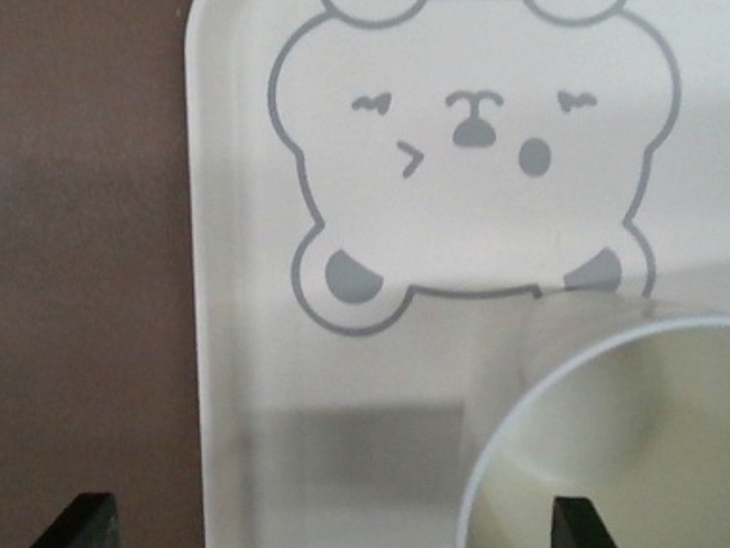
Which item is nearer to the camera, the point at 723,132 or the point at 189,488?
the point at 723,132

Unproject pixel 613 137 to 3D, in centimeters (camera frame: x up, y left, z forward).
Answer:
(3.4, -6.3, 18.4)

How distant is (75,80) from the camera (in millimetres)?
192

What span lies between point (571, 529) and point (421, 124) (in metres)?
0.10

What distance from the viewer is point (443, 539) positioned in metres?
0.20

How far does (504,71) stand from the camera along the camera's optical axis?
18.3 centimetres

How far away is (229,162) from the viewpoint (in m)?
0.19

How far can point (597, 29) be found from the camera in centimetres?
18.0

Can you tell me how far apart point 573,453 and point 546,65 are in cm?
10.1

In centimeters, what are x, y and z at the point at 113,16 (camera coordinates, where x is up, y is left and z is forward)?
(6.6, 6.5, 18.9)

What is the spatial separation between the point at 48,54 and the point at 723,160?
0.577 feet

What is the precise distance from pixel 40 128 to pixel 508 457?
0.495ft

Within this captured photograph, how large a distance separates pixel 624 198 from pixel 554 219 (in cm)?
1.9

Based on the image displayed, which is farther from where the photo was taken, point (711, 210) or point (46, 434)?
point (46, 434)

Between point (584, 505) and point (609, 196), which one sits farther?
point (609, 196)

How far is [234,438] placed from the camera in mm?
199

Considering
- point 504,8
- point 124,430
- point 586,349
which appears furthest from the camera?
point 124,430

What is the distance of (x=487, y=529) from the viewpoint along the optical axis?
0.17m

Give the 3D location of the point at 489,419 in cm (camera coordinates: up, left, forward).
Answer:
(-3.0, -2.5, 15.0)

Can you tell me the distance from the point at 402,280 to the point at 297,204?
0.110 feet

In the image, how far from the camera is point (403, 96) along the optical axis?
18.5 centimetres

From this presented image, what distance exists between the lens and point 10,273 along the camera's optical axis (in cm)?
20.0

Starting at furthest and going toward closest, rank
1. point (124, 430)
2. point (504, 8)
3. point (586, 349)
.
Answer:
point (124, 430) > point (504, 8) > point (586, 349)
